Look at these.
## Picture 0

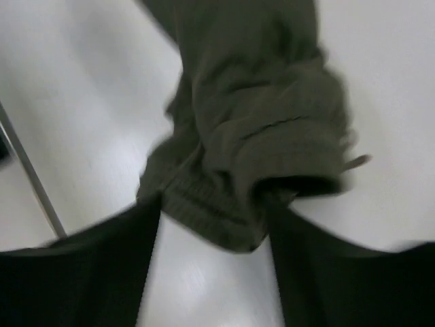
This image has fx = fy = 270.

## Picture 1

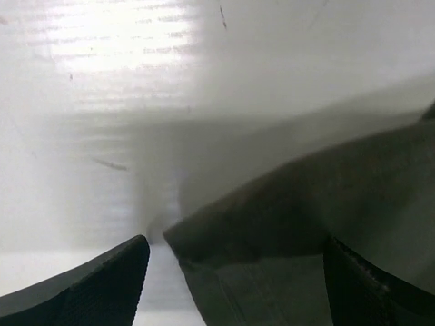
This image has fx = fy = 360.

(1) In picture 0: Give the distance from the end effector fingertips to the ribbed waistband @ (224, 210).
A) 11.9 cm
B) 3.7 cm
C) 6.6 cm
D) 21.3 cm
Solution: A
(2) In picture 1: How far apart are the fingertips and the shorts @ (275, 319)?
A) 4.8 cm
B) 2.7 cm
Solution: A
